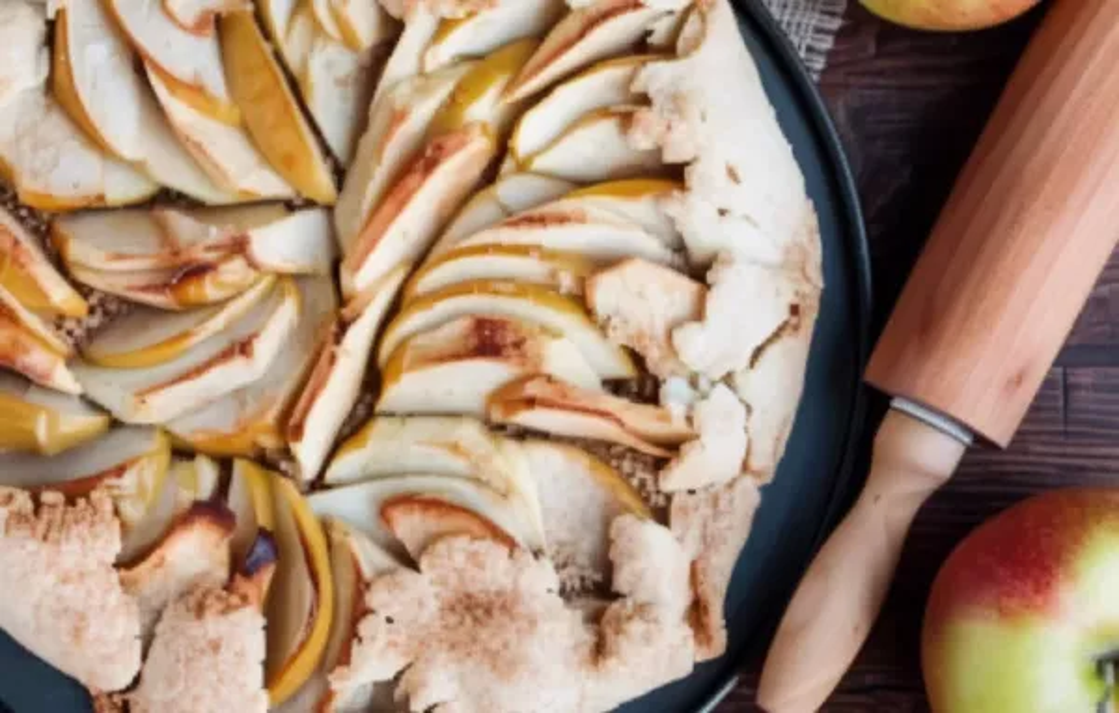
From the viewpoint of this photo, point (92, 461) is six hundred thirty millimetres away.
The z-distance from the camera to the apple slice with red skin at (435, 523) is six hundred twenty-two millimetres.
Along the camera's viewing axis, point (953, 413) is six hundred thirty-two millimetres out.
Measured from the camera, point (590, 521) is six hundred thirty-two millimetres away.
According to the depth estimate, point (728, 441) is six hundred twenty-seven millimetres from the camera.
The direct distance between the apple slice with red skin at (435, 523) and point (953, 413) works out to one hundred forty-five millimetres.
